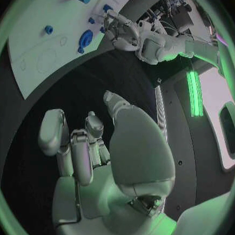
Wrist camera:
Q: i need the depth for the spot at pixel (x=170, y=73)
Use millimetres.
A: Close to 2304mm.
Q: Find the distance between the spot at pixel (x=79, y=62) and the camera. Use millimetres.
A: About 302mm from the camera.
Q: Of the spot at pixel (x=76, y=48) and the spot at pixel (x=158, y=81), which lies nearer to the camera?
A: The closer one is the spot at pixel (x=76, y=48).
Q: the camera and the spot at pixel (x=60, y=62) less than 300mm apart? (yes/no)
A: yes
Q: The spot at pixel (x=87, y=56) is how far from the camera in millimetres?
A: Depth: 336mm.
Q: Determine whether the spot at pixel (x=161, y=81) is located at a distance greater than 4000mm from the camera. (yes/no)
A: no
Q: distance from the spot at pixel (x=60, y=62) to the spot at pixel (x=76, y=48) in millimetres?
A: Best guess: 74mm.
